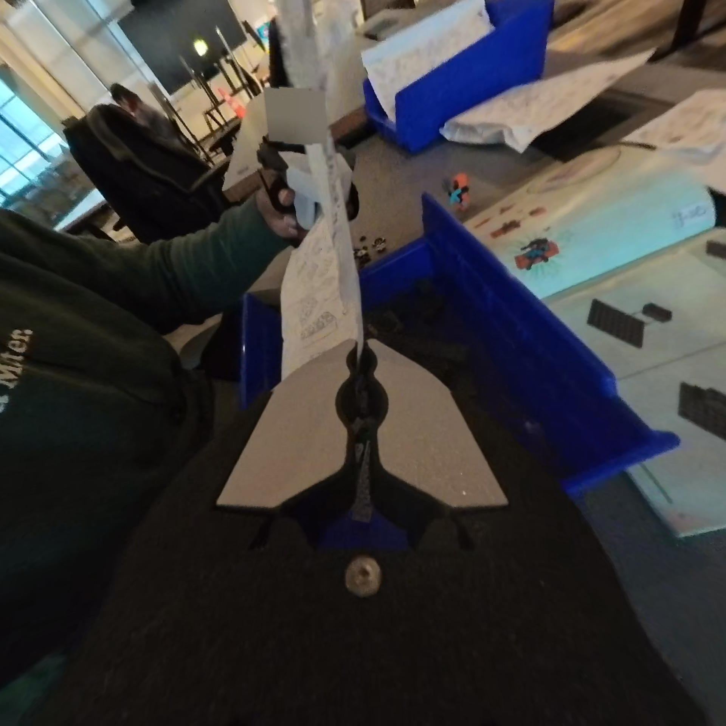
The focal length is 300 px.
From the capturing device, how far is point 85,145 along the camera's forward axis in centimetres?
100.2

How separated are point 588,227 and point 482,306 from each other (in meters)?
0.131

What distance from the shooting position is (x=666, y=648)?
0.509ft

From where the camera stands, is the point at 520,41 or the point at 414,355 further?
the point at 520,41

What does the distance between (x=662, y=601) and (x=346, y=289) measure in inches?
9.27

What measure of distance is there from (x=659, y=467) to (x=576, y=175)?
0.291 metres

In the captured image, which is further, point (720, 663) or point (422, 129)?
point (422, 129)

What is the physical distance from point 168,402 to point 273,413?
1.179 feet

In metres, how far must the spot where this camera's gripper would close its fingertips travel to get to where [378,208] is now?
0.466

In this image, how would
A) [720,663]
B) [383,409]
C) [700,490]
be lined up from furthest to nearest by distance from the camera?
[700,490] → [720,663] → [383,409]

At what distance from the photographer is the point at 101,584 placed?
0.258 metres

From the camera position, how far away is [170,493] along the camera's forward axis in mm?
66

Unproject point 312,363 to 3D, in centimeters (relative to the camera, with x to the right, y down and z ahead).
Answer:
(-1.8, 0.0, 10.9)

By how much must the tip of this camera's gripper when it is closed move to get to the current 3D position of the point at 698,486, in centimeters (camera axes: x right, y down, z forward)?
(19.9, 8.2, 3.7)

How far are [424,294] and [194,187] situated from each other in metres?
1.144

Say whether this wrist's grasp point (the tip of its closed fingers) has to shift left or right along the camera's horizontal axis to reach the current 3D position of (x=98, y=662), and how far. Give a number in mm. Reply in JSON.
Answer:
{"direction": "left", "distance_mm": 38}

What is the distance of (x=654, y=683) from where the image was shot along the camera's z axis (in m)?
0.042

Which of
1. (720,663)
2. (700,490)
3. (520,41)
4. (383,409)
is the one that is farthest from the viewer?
(520,41)

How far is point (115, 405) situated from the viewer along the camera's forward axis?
312 millimetres

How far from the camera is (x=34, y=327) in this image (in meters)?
0.290

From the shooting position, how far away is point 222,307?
0.479 metres

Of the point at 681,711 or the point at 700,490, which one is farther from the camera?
the point at 700,490

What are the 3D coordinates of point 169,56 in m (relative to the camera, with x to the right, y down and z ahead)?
(-2.521, -3.997, 3.977)

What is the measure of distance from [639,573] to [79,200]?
6.140 meters

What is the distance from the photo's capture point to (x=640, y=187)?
27.0 centimetres

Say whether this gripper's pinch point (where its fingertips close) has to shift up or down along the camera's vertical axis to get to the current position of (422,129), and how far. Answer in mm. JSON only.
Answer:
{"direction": "up", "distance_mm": 420}

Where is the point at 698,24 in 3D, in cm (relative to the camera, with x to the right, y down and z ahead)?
(172.8, -174.4, 156.9)
